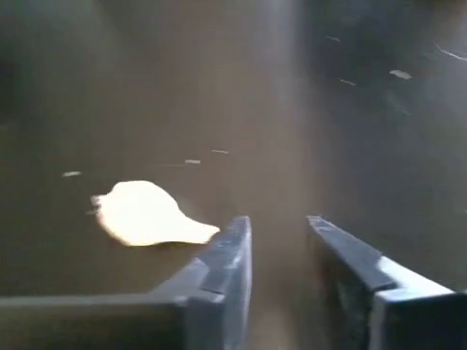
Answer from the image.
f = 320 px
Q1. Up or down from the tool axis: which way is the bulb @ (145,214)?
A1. Down.

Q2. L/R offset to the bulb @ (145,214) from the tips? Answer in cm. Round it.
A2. 8 centimetres to the left.

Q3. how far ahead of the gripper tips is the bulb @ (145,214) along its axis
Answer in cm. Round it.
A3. 8 centimetres.

